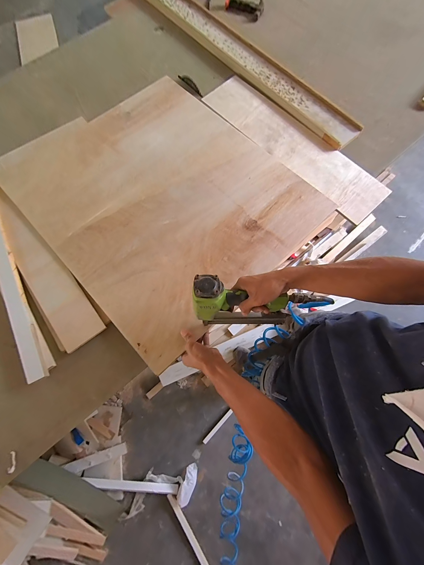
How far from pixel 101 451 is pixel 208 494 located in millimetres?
592

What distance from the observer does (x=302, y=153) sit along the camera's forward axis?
73.5 centimetres

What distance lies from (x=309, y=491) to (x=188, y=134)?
0.933 metres

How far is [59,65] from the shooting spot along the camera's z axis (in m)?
0.845

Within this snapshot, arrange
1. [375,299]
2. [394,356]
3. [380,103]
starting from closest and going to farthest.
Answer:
[394,356] < [375,299] < [380,103]

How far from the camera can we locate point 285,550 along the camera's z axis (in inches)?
38.97

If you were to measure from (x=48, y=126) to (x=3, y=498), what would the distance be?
51.11 inches

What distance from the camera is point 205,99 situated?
2.681ft

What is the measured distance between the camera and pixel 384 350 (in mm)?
285

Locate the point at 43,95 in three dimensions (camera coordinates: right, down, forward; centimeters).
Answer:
(-58.5, -64.7, 83.1)

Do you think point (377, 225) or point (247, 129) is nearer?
point (247, 129)

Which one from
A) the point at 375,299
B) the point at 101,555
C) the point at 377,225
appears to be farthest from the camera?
the point at 377,225

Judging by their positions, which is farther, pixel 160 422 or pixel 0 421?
pixel 160 422

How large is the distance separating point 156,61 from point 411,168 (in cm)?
172.9

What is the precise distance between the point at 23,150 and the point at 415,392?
1.097 metres

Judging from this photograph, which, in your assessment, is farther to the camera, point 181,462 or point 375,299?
point 181,462

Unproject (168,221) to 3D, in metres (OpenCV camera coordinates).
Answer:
(-0.125, -0.173, 0.663)

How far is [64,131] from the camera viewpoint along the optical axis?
0.782 m

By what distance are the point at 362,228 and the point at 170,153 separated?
1308 millimetres

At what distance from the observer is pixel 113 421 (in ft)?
3.831

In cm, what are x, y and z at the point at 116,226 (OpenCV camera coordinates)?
(-27.8, -15.9, 66.3)

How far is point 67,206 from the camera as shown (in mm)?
685

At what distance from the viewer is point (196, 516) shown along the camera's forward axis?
1017 mm
